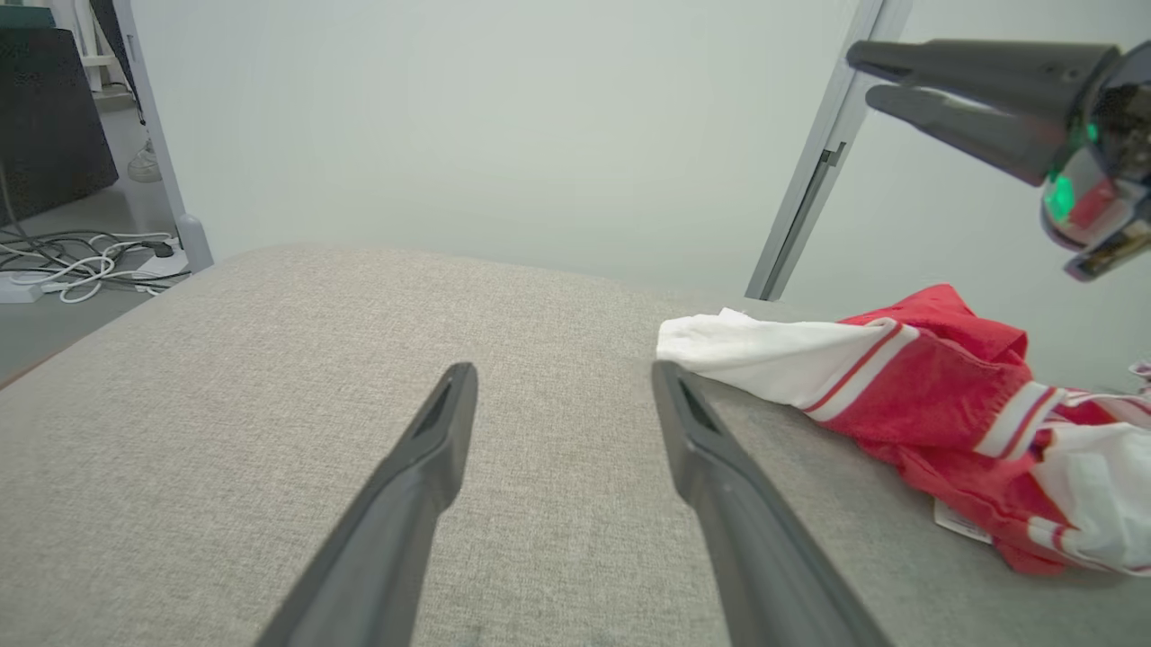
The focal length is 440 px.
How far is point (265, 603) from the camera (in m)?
0.16
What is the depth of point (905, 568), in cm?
20.4
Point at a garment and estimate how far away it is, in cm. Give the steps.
Location: (916, 394)
Edges: (895, 467), (981, 318)
Size in the image = √((981 - 895)² + (467 - 318)²) = 172 px
Actual size ≈ 9.6 cm
Depth = focal length × actual size / size in the image = 440 × 9.6 / 172 = 24.6 cm
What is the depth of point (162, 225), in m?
1.20
